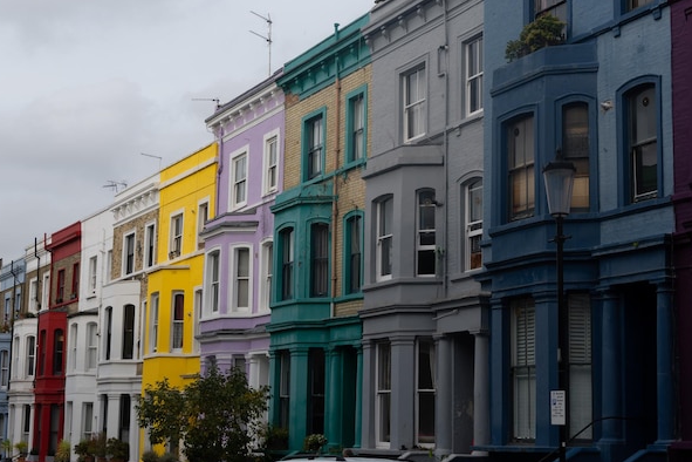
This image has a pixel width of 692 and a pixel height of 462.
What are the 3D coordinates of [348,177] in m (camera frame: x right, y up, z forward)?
(0.06, 1.38, 32.91)

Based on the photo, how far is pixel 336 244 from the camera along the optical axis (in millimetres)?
33094

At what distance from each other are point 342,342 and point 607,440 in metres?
11.5

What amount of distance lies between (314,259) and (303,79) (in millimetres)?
5435

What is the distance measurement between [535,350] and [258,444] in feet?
41.8

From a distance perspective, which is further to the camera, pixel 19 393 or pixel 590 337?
pixel 19 393

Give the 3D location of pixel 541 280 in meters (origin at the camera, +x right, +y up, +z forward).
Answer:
(3.55, -0.90, 23.13)

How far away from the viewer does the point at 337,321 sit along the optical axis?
107 ft

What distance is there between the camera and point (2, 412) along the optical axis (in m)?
63.1

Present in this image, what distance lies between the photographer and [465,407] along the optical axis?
2716 cm

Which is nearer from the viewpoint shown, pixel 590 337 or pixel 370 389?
pixel 590 337

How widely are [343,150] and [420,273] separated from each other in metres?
5.65

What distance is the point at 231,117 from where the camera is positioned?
40.5m

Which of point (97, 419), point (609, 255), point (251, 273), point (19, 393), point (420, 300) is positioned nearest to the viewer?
point (609, 255)

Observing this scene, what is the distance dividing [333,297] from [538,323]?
34.8 feet

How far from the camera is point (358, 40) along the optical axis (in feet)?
108

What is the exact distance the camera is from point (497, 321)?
2460cm

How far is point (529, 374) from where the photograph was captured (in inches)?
938

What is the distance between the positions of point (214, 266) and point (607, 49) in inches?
748

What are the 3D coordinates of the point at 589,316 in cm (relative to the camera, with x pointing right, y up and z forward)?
(436, -152, 2275)

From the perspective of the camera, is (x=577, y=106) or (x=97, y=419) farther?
(x=97, y=419)

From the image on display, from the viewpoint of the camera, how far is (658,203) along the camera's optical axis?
21223 mm

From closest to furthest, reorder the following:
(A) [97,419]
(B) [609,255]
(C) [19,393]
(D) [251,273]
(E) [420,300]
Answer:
1. (B) [609,255]
2. (E) [420,300]
3. (D) [251,273]
4. (A) [97,419]
5. (C) [19,393]
